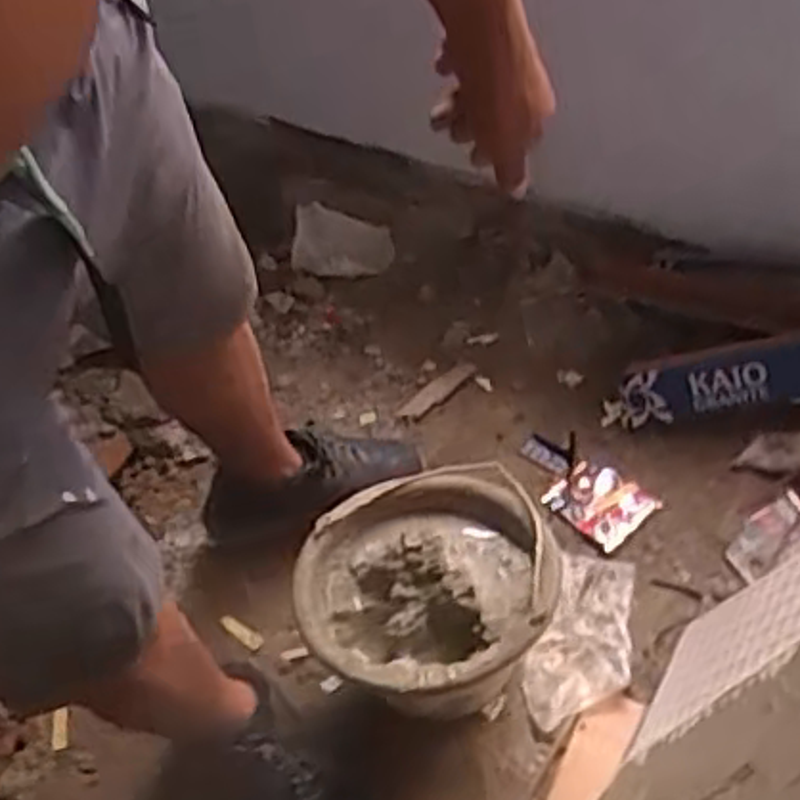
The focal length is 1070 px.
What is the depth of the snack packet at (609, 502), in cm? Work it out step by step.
Opposite edges: (559, 478), (632, 536)
Real size ≈ 11.0 cm
Size in pixels = √((632 - 559)² + (536 - 478)²) = 93 px
Distance from the camera = focal length · real size / size in pixels = 1070 · 11.0 / 93 = 126.6 cm
